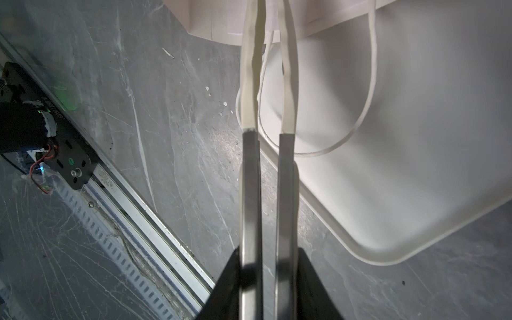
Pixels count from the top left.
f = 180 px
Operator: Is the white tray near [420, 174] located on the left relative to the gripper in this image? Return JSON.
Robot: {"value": false}
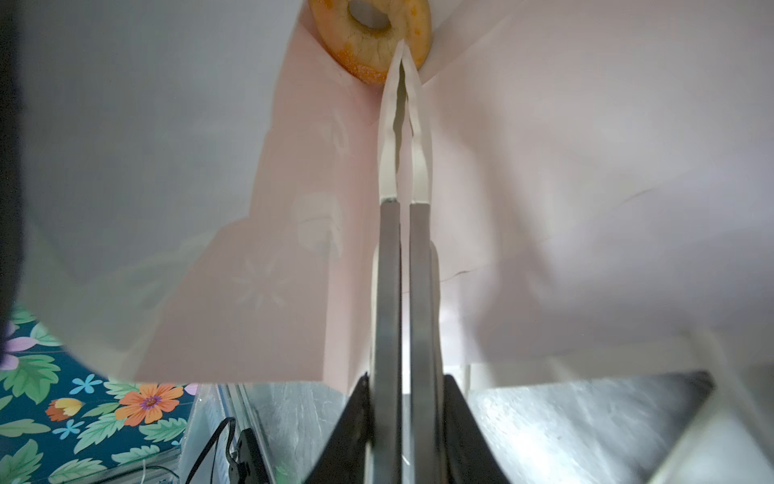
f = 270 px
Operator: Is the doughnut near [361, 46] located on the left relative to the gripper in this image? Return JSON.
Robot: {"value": true}
